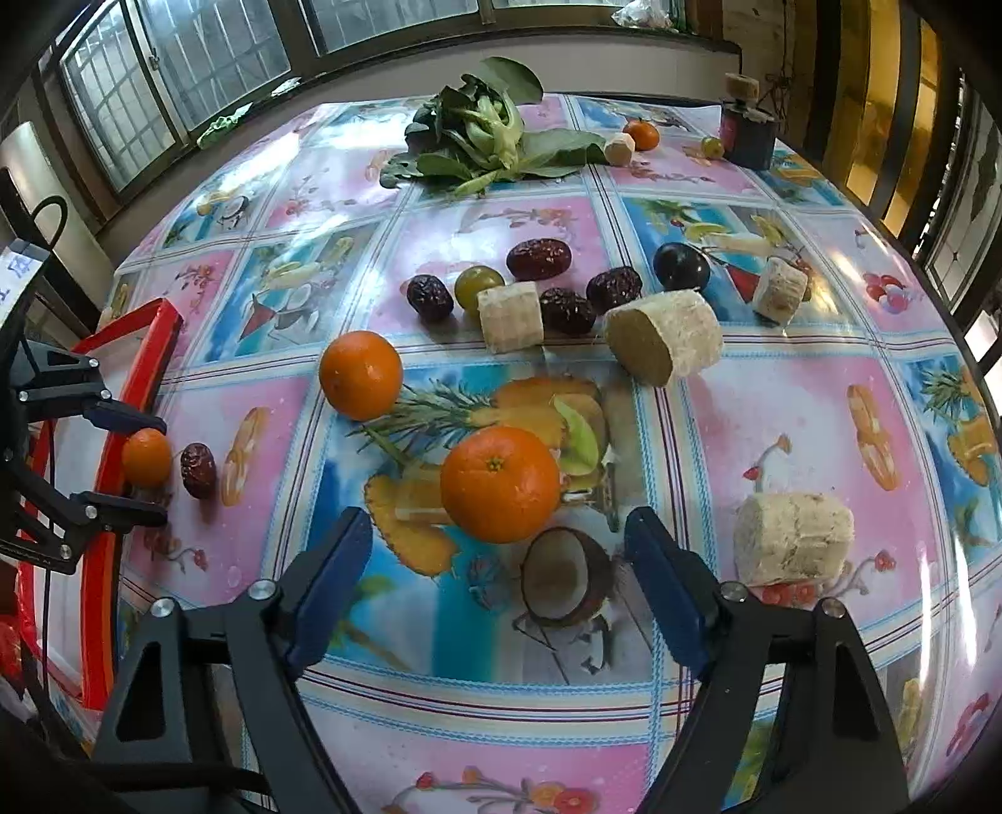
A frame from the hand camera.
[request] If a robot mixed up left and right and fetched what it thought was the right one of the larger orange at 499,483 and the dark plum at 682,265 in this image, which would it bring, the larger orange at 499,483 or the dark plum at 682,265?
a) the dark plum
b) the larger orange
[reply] b)
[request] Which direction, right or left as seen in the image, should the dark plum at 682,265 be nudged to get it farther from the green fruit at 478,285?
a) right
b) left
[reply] a)
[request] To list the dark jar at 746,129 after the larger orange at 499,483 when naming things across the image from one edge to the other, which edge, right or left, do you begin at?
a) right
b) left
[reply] b)
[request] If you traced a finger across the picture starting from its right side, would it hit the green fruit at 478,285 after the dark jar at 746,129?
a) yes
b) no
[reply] a)
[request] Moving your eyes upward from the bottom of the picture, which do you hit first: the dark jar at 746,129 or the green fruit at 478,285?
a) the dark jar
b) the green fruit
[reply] b)
